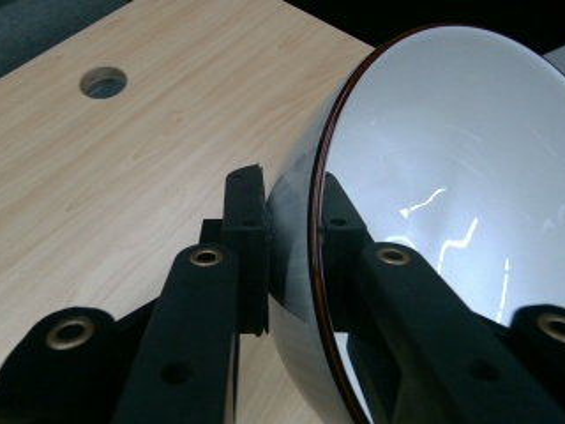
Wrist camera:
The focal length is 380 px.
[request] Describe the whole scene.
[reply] A black gripper is pinching the side of a shiny white bowl with a brown rim. Below it is a light wood-grain surface with a round hole toward the upper left. The area beyond the surface is mostly dark, with a bluish-grey patch in the top left corner.
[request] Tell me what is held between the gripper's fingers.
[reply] The rim of a white bowl with a dark brown edge is between the gripper's fingers.
[request] 31 centimetres: is the white bowl at [479, 177] farther than that from the camera?
[reply] no
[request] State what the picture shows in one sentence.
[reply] The picture shows a black gripper grasping the edge of a glossy white bowl over a light wooden tabletop.
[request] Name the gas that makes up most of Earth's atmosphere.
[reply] Nitrogen makes up most of Earth's atmosphere.
